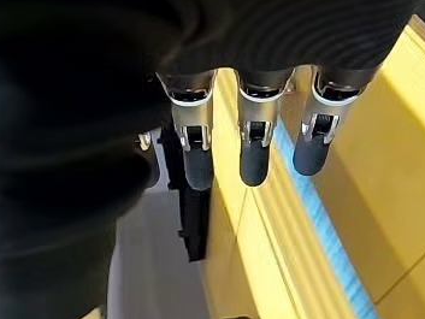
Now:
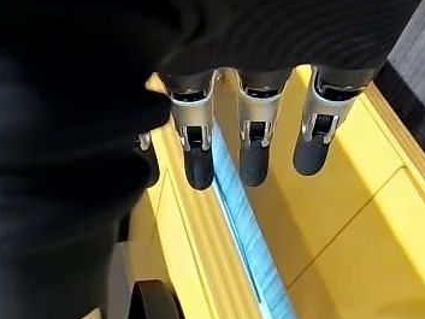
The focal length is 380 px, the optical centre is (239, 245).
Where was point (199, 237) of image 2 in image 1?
[292, 251]
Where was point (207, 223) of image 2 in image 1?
[300, 235]
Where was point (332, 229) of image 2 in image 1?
out of view
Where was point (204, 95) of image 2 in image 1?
on the gripper
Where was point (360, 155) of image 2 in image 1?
out of view
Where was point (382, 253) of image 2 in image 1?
out of view
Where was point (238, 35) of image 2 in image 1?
on the gripper
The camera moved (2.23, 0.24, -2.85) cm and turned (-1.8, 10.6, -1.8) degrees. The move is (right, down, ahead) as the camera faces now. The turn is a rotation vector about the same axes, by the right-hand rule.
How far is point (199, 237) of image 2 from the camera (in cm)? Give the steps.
Same point in image 1: (292, 251)
Lens distortion: small
Without the rotation = (292, 251) rotated by (1.8, -10.6, 1.8) degrees = (221, 240)
Disparity in x = 221 - 199 = 22 px
Pixels from centre = 221 - 239 = -18 px
Depth = (focal length * move right - pixels from centre * move ahead) / disparity = (380 * 2.23 - (-18) * (-2.85)) / 22 = (847.4 - 51.3) / 22 = 796.1 / 22 = 36.2 cm
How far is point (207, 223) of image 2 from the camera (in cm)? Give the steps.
Same point in image 1: (300, 235)
Lens distortion: small
Without the rotation = (300, 235) rotated by (1.8, -10.6, 1.8) degrees = (230, 224)
Disparity in x = 230 - 207 = 23 px
Pixels from centre = 230 - 239 = -9 px
Depth = (focal length * move right - pixels from centre * move ahead) / disparity = (380 * 2.23 - (-9) * (-2.85)) / 23 = (847.4 - 25.65) / 23 = 821.75 / 23 = 35.7 cm
